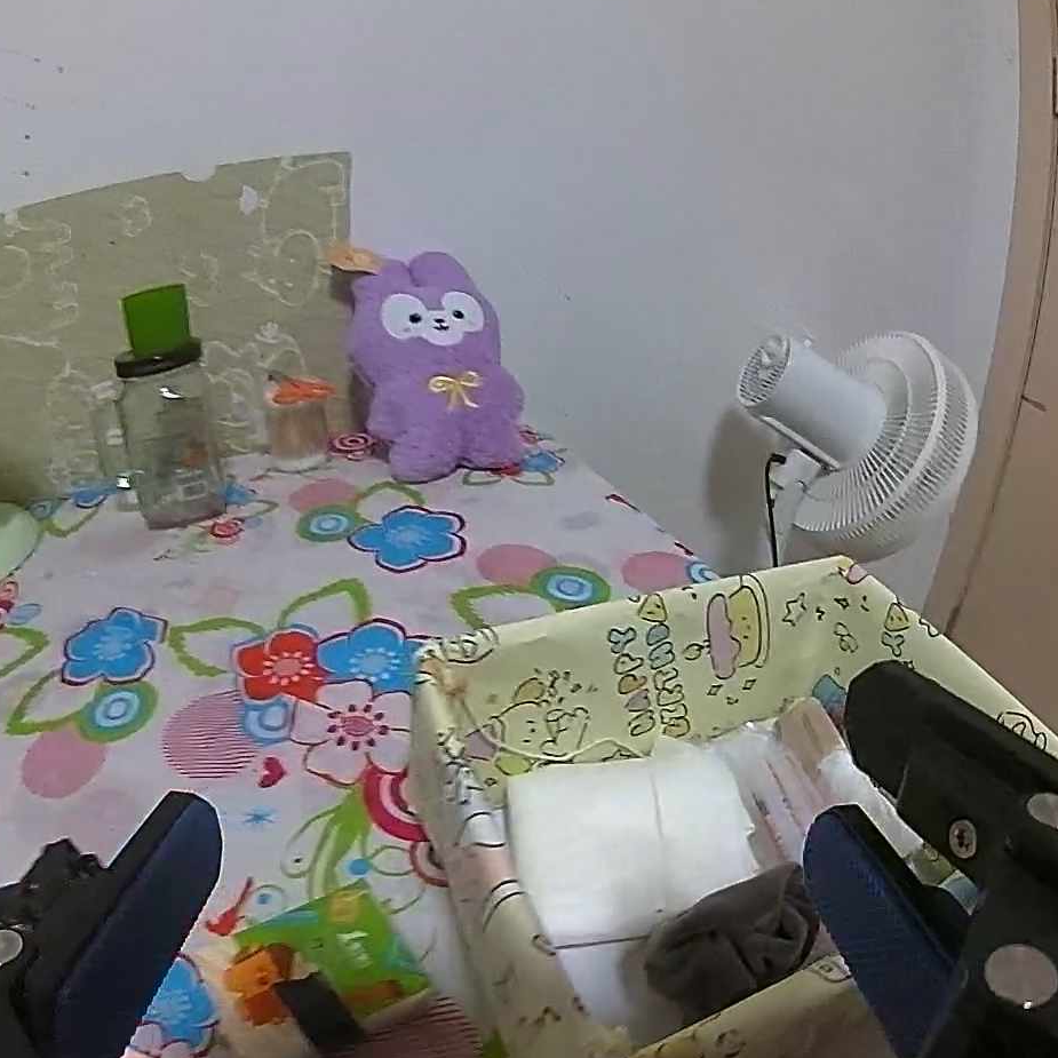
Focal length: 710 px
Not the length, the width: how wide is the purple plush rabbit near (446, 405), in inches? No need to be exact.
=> The purple plush rabbit near (446, 405): about 5 in.
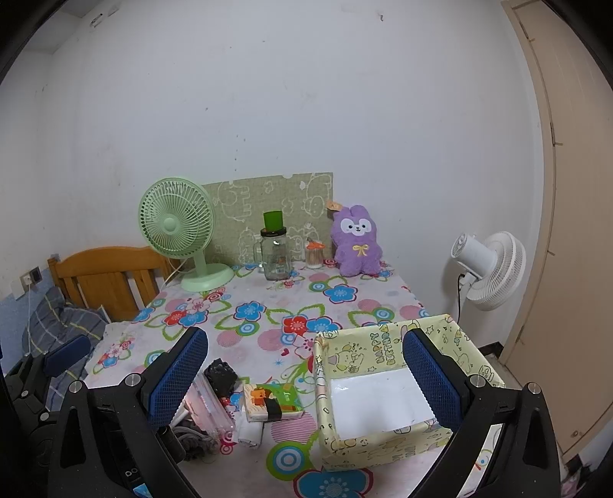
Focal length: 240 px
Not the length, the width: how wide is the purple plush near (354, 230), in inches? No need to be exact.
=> The purple plush near (354, 230): about 5 in.
